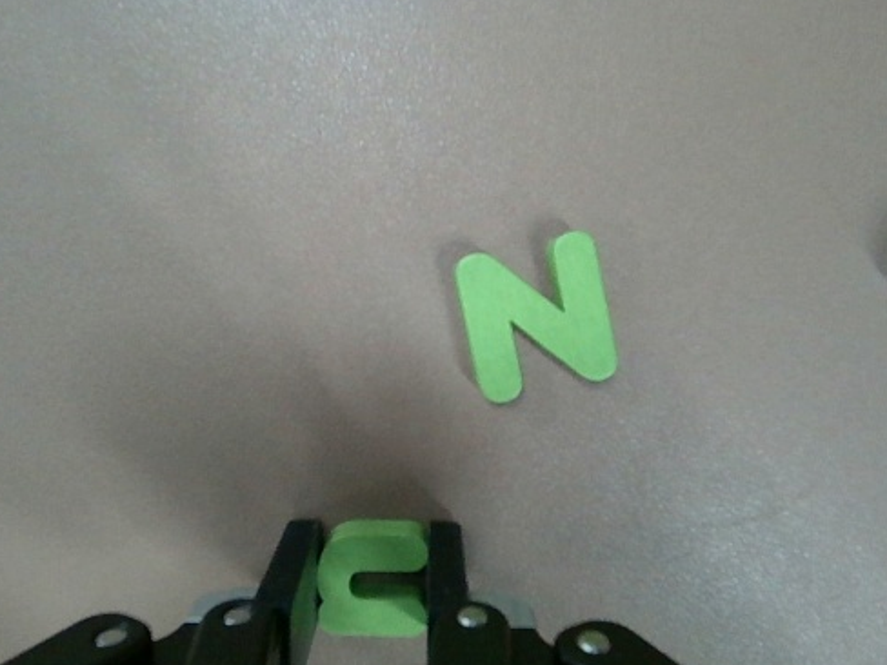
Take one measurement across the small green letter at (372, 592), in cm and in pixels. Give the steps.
True span ≈ 2.5 cm
Endpoints: (372, 520), (372, 635)
Span in pixels = 635 - 520 = 115 px
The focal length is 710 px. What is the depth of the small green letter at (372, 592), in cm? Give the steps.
Distance = focal length * true span / span in pixels = 710 * 2.5 / 115 = 15.4 cm
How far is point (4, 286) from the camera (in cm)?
15.1
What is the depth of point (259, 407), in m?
0.154
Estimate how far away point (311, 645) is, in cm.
15.9
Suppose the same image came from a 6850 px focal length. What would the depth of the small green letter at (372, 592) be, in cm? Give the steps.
Distance = focal length * true span / span in pixels = 6850 * 2.5 / 115 = 148.9 cm
